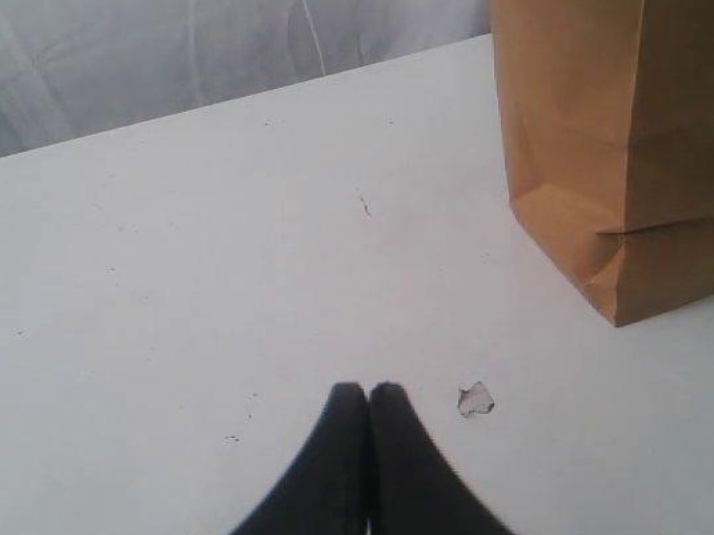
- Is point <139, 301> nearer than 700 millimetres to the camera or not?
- Yes
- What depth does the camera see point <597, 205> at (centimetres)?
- About 36.1 centimetres
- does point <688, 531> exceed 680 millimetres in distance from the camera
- No
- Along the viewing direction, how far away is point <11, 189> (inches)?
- About 26.7 inches
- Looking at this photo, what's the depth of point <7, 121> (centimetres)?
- About 77.0 centimetres
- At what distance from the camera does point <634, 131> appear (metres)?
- About 0.306 metres
